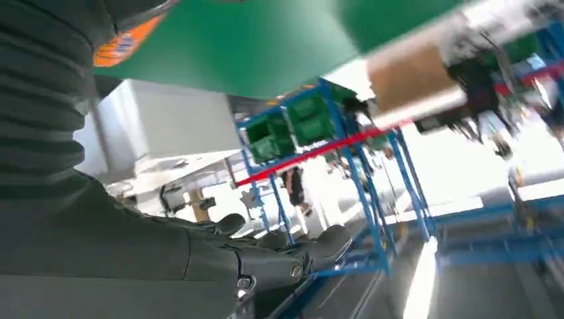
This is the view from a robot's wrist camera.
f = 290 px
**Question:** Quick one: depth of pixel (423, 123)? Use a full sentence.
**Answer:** From the lens, pixel (423, 123) is about 1.89 m away.

